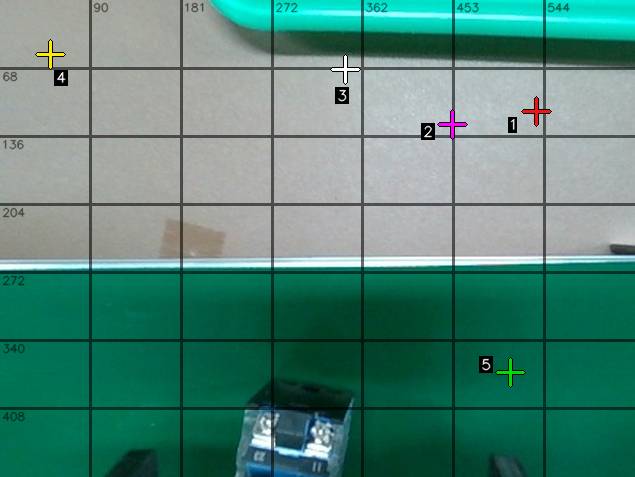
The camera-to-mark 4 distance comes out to 279 mm.
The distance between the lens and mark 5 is 178 mm.
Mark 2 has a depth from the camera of 248 mm.
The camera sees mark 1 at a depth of 241 mm.
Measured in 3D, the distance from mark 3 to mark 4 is 141 mm.
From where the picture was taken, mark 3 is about 255 mm away.
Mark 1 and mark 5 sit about 122 mm from each other.
